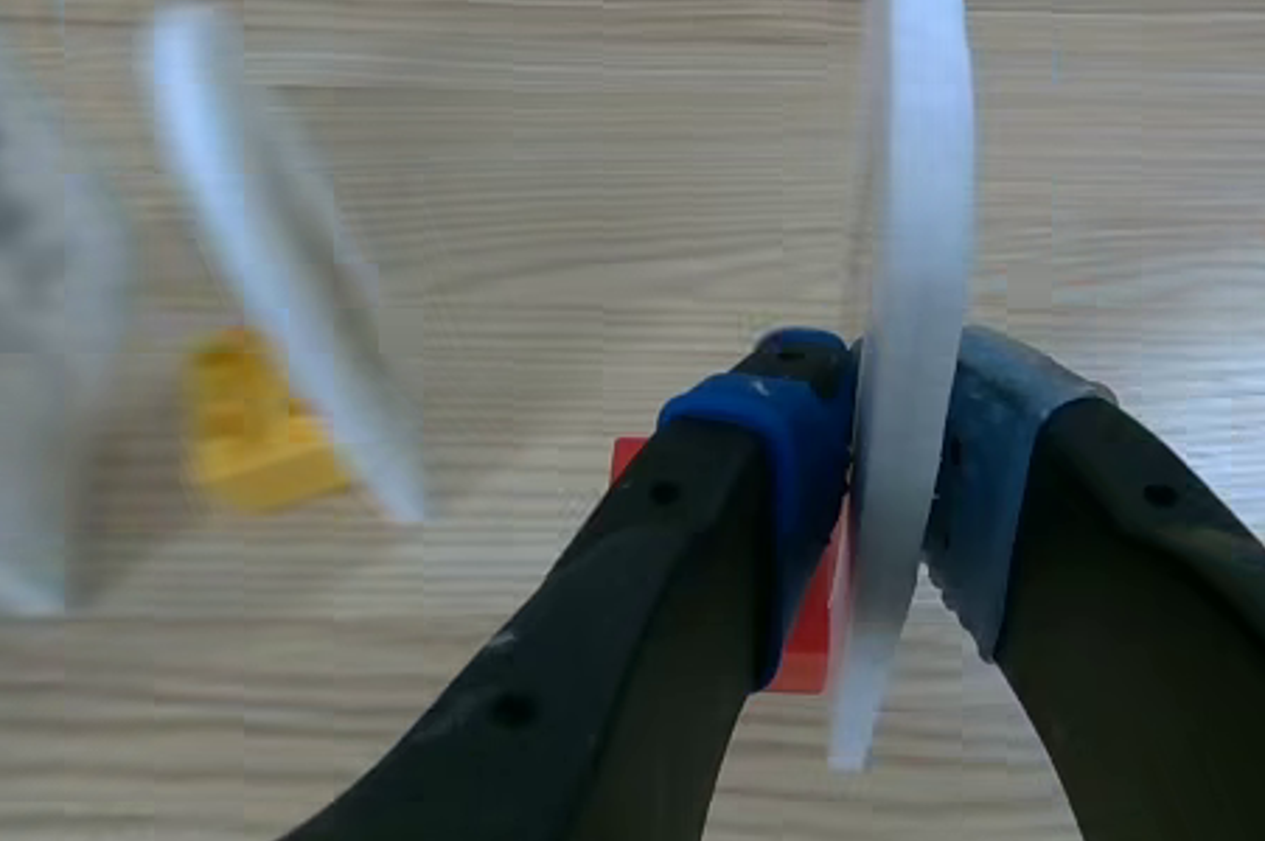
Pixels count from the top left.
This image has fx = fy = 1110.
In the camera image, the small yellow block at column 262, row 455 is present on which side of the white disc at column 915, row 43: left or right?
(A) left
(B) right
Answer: (A)
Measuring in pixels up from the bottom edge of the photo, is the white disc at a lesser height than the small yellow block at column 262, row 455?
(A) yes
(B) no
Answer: (B)
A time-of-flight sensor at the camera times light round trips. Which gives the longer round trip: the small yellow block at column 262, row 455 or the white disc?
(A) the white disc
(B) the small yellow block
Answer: (B)
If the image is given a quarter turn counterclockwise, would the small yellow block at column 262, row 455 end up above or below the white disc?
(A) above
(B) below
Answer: (B)
